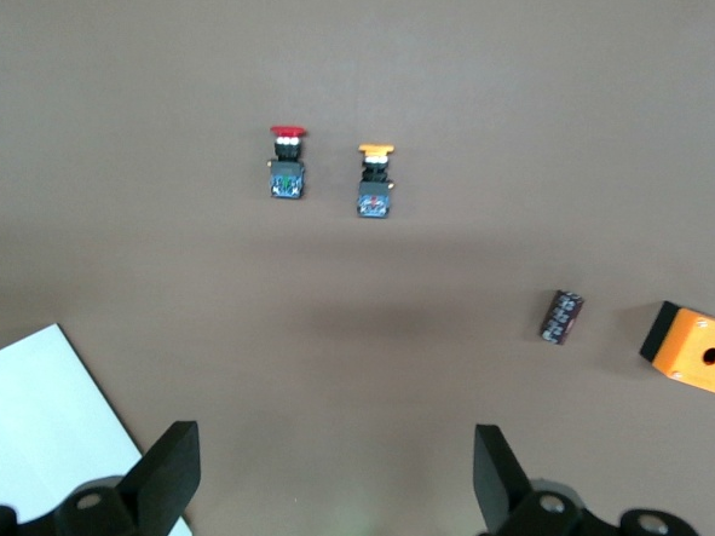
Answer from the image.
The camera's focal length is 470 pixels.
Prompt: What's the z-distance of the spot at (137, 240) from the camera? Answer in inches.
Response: Somewhere near 22.8 inches.

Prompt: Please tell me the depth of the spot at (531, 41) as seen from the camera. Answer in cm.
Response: That's 50.0 centimetres.

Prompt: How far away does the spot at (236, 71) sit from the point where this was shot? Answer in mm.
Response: Depth: 525 millimetres.

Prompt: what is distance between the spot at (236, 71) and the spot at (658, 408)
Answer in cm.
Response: Best guess: 66.9 centimetres.

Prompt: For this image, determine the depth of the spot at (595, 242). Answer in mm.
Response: Depth: 549 millimetres.

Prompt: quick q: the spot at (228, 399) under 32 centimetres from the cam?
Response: no

